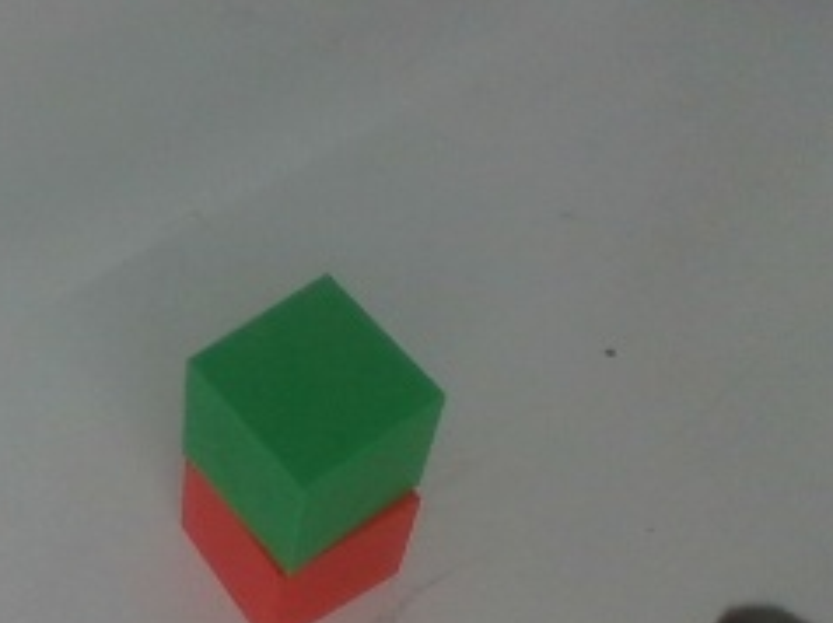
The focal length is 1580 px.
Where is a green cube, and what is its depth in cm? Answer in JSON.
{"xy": [313, 404], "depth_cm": 41.0}
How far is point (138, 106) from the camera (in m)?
0.62
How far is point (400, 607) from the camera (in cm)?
50.0
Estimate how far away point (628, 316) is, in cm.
56.2
